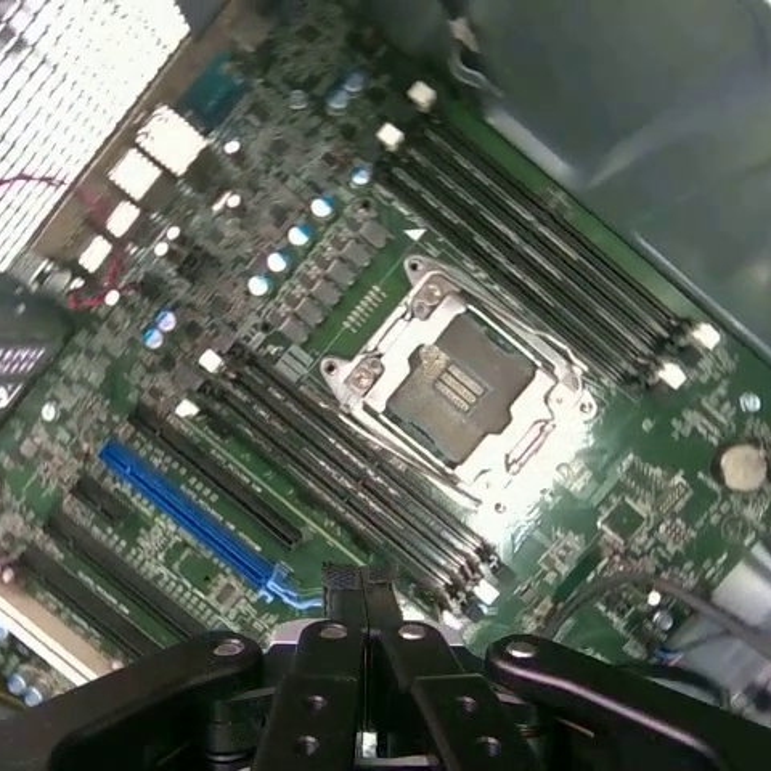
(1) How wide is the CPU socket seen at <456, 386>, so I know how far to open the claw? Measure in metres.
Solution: About 0.097 metres.
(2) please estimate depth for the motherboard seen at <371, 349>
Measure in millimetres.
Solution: About 270 millimetres.
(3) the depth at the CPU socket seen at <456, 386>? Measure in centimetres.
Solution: About 26.9 centimetres.
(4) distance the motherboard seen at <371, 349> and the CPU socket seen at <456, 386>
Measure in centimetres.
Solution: About 3.9 centimetres.
